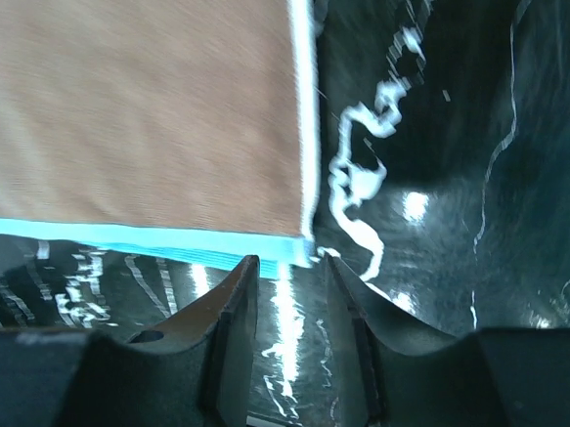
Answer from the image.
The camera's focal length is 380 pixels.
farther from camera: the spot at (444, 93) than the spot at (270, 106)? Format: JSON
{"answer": false}
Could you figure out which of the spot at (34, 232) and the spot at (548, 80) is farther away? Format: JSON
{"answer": "spot at (34, 232)"}
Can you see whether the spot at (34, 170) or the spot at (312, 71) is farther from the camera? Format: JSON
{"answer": "spot at (34, 170)"}
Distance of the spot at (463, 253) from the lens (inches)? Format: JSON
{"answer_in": 6.7}
